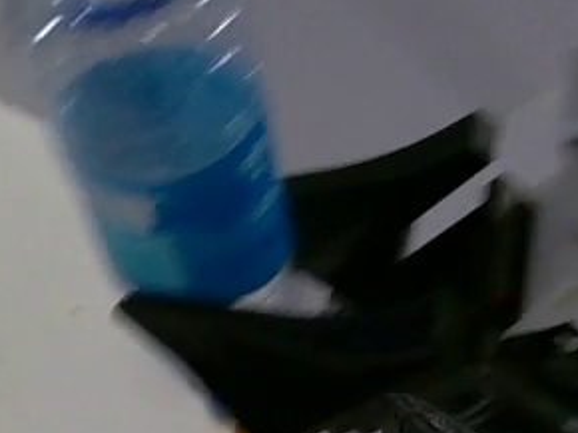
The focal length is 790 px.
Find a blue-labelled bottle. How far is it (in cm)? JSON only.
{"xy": [126, 22], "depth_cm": 20.4}
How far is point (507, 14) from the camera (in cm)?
80.7
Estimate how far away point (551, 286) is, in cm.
22.2
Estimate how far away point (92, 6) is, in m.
0.206
